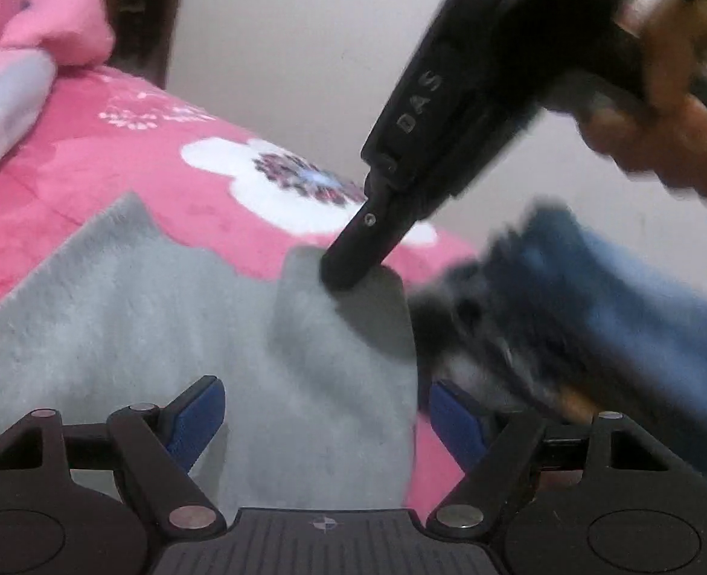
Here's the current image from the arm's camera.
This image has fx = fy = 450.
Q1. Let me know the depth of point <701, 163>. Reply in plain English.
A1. Point <701, 163> sits 11.6 centimeters from the camera.

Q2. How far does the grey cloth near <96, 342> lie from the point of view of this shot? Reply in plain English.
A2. The depth at the grey cloth near <96, 342> is 19.5 centimeters.

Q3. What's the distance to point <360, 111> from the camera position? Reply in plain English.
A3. The distance from the camera to point <360, 111> is 115.0 centimeters.

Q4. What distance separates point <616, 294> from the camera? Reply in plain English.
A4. The range from the camera to point <616, 294> is 17.2 centimeters.

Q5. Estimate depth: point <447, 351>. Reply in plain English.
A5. From the look of it, point <447, 351> is 22.0 centimeters from the camera.

